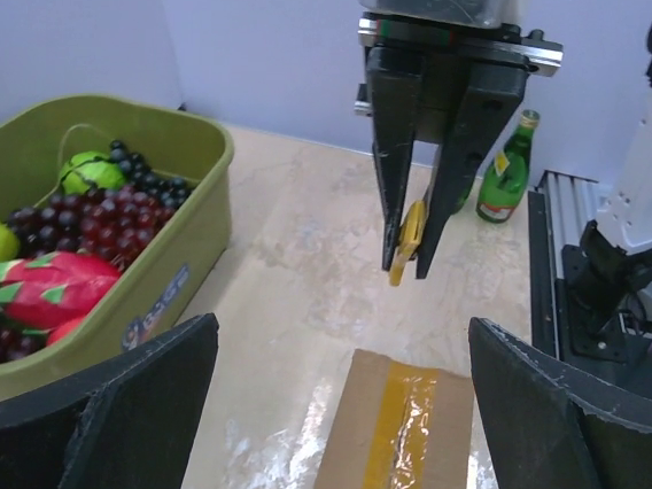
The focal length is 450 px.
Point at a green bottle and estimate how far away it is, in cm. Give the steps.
Location: (502, 192)
Edge pixels: (486, 220), (539, 114)
Size in pixels = √((539 − 486)² + (220 − 114)²) = 119 px
Physical size ≈ 18.3 cm
Distance = focal length × physical size ÷ size in pixels = 450 × 18.3 ÷ 119 = 69.2 cm
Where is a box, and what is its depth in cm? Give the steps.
Location: (395, 460)
Edge pixels: (329, 436), (466, 470)
Size in pixels = √((466 − 329)² + (470 − 436)²) = 141 px
Physical size ≈ 10.9 cm
Distance = focal length × physical size ÷ size in pixels = 450 × 10.9 ÷ 141 = 34.8 cm
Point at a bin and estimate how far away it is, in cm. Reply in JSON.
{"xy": [183, 145], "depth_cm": 61.0}
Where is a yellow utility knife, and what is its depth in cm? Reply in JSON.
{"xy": [412, 226], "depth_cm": 22.1}
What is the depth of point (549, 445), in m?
0.085
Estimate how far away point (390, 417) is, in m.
0.362
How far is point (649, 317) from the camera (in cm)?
61.7
